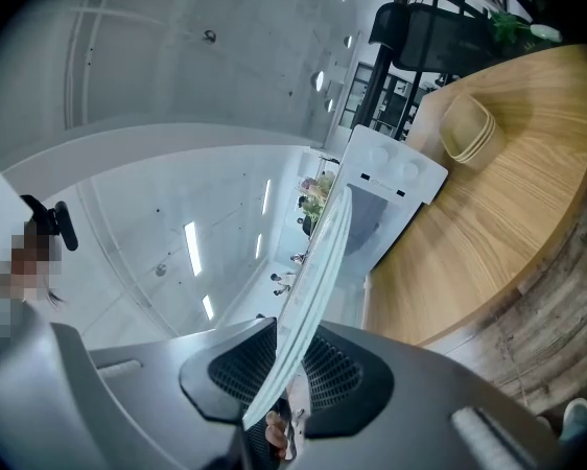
Compare the point at 397,285 with the point at 174,208: which one is closer to the camera?
=> the point at 397,285
From where the camera sits, does the point at 233,346 lie nearer than the point at 432,210? True or false?
=> true
The point at 378,294 to the point at 334,147, how far? No need to be exact. Don't use digits.
=> five hundred thirty-seven centimetres
